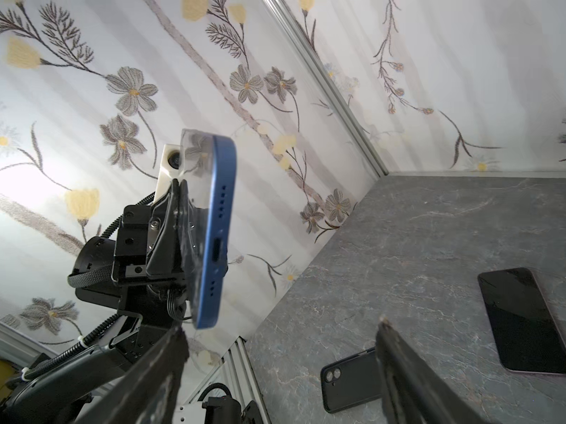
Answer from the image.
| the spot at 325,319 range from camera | 0.603 meters |
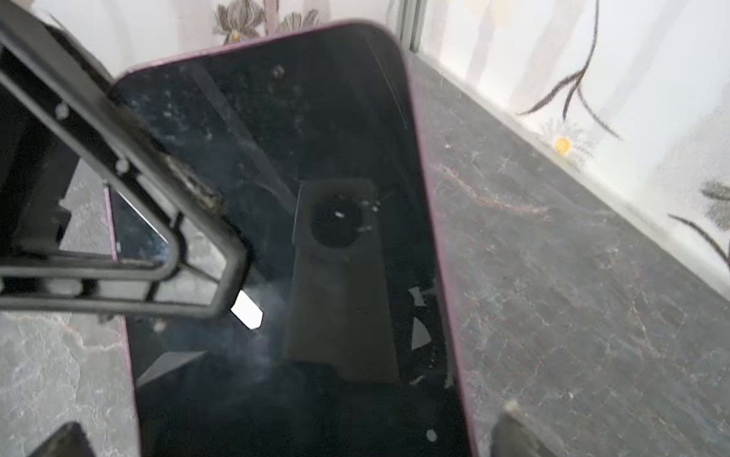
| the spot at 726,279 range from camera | 0.517 meters |
